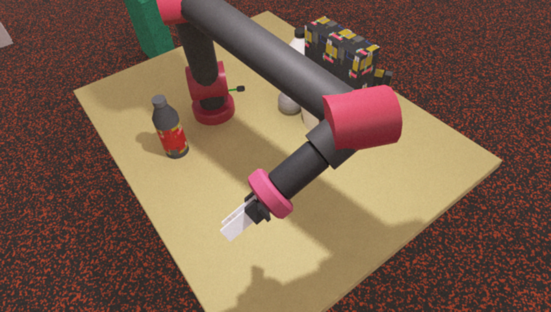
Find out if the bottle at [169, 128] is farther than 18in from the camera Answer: yes
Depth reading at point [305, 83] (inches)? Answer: 20.5in
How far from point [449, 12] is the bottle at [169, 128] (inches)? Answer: 91.6in
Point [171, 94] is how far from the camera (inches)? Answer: 41.2in
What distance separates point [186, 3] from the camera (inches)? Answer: 24.1in
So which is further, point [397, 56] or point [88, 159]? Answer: point [397, 56]
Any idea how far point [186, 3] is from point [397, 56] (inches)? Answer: 70.9in
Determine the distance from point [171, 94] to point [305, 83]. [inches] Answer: 24.8in
